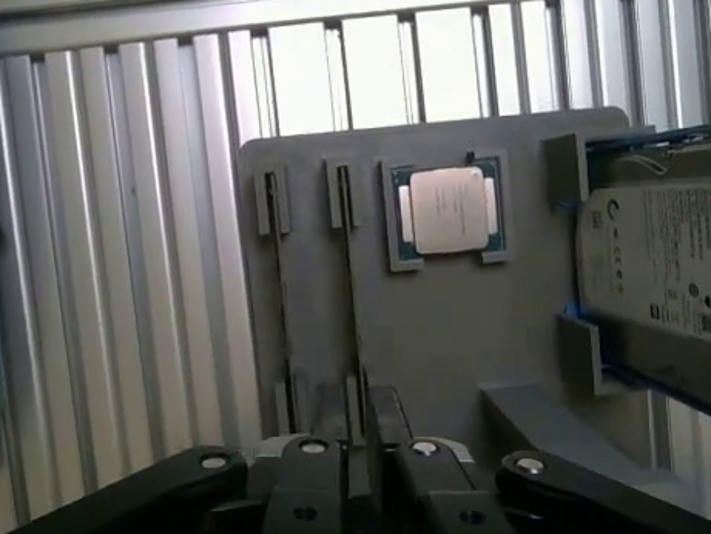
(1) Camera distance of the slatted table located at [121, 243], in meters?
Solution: About 0.325 m.
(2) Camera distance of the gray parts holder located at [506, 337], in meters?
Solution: About 0.337 m.
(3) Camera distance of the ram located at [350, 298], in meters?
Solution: About 0.326 m.
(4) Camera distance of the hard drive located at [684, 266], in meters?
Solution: About 0.245 m.
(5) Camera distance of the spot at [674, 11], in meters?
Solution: About 0.340 m.
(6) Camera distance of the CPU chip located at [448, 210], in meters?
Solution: About 0.314 m.
